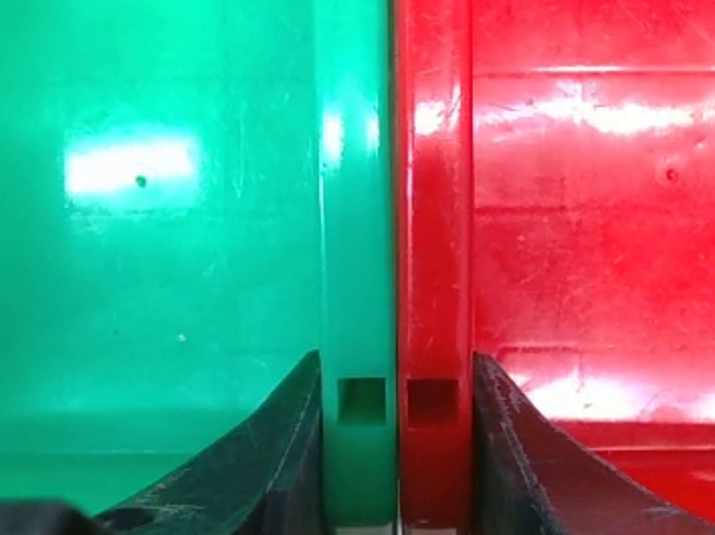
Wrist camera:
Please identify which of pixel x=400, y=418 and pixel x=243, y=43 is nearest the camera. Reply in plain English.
That's pixel x=400, y=418.
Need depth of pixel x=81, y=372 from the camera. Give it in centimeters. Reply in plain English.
It's roughly 19 cm from the lens.
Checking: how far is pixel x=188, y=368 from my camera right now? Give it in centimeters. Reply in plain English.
Close to 18 cm.
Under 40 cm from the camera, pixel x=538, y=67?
yes
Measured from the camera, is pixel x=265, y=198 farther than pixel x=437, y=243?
yes
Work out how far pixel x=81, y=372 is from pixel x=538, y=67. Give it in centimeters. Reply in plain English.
The distance is about 13 cm.
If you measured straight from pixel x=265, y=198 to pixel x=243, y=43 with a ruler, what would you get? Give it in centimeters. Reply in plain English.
About 4 cm, straight-line.
